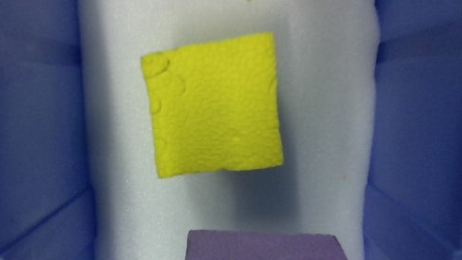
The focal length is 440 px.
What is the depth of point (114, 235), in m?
0.249
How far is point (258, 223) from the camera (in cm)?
26.0
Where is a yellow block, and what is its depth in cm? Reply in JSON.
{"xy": [213, 90], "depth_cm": 21.7}
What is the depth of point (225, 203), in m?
0.256
